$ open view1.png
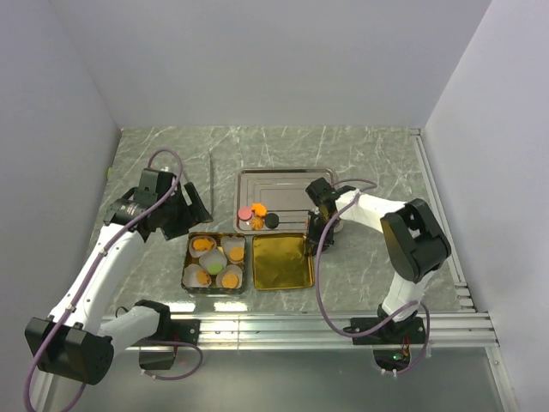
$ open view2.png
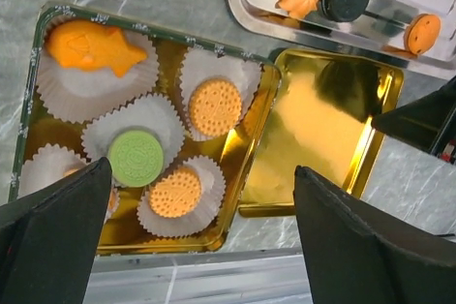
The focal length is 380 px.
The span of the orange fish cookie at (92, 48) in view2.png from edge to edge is 3.2cm.
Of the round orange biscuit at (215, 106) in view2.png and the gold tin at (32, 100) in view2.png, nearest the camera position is the gold tin.
